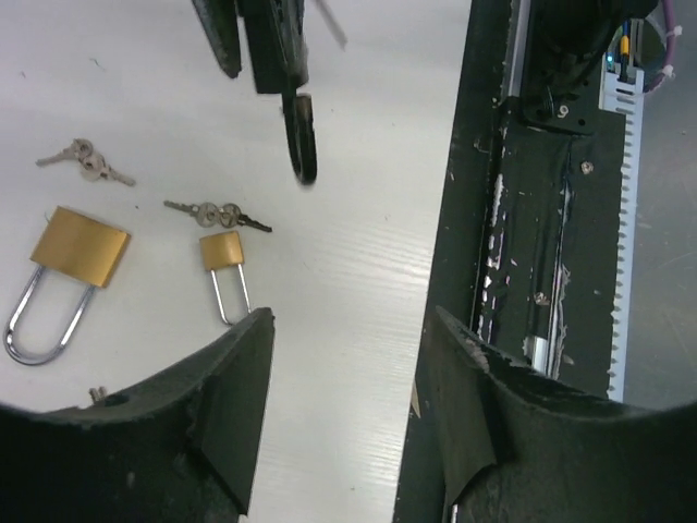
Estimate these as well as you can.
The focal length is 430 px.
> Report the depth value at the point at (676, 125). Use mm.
Depth: 392 millimeters.
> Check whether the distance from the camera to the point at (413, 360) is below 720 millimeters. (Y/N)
Y
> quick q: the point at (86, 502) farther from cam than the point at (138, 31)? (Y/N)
N
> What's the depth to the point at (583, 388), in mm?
Depth: 338 millimeters.
